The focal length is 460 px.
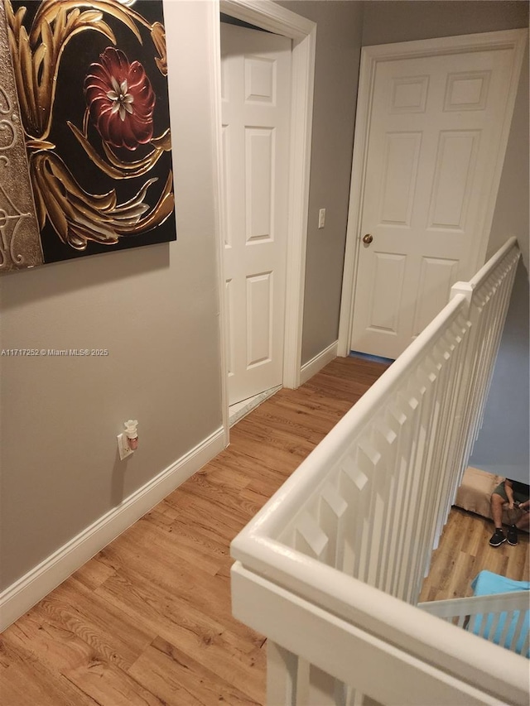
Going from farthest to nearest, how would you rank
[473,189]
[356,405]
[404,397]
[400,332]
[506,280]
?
1. [400,332]
2. [473,189]
3. [506,280]
4. [404,397]
5. [356,405]

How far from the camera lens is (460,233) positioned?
308 cm

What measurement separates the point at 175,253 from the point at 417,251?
2.03 m

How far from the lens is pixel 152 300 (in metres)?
1.82

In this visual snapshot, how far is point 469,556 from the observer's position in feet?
7.44

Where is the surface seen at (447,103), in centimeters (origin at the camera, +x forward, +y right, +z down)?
(287, 114, -155)

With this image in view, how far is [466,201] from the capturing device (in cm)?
300

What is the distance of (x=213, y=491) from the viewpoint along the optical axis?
7.15ft

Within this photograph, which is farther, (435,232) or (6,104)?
(435,232)

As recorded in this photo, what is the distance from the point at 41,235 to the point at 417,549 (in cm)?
158

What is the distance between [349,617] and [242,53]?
2474 millimetres

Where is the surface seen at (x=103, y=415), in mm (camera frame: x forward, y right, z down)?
(1722, -604, 235)

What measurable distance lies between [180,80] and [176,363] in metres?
1.10

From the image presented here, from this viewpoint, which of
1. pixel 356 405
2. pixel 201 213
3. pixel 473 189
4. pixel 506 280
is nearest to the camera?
pixel 356 405

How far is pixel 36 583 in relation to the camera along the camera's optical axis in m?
1.59

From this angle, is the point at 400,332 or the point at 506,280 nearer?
the point at 506,280

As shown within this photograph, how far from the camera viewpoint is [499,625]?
2.18m

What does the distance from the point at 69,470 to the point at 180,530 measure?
0.57m

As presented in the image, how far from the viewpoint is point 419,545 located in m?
1.63

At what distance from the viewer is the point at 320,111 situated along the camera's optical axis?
2688mm

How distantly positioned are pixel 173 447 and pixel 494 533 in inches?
68.7

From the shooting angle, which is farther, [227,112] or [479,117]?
[479,117]

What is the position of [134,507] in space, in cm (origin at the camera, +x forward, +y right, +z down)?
(196, -55, 66)
